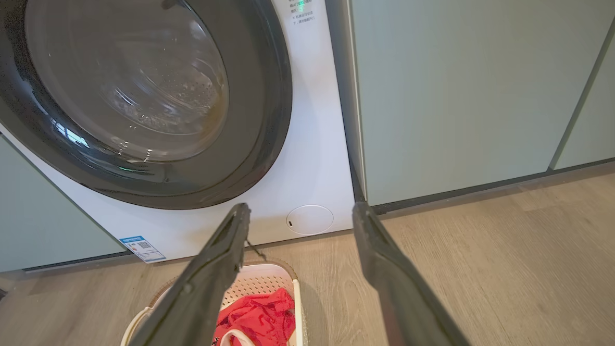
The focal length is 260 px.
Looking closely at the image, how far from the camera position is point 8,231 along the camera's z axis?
603 millimetres

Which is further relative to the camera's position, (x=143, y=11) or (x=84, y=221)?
(x=84, y=221)

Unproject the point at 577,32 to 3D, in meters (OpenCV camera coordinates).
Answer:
(0.459, -0.238, 0.418)

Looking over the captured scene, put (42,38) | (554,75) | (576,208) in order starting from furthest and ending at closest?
(576,208) > (554,75) > (42,38)

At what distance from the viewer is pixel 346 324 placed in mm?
514

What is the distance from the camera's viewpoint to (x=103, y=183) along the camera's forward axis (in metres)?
0.47

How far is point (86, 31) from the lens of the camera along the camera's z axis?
14.03 inches

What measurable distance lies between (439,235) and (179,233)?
628mm

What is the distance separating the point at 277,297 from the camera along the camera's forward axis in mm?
511

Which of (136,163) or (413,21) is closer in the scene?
(413,21)

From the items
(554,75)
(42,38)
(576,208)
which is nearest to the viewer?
(42,38)

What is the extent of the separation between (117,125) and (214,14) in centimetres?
29.5

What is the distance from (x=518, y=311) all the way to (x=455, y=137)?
1.112ft

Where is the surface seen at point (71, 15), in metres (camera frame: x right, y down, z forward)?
(-0.344, -0.229, 0.339)

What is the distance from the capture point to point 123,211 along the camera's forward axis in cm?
56.1

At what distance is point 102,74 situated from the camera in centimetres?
40.0

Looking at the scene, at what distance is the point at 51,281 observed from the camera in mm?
784

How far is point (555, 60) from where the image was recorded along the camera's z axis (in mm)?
444

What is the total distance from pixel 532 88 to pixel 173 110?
66.1 cm

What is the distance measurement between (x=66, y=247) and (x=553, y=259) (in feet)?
3.83

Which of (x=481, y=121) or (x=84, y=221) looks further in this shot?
(x=84, y=221)

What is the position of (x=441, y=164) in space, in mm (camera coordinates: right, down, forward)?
(286, -19, 560)

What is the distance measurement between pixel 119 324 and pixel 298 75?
73.5 centimetres
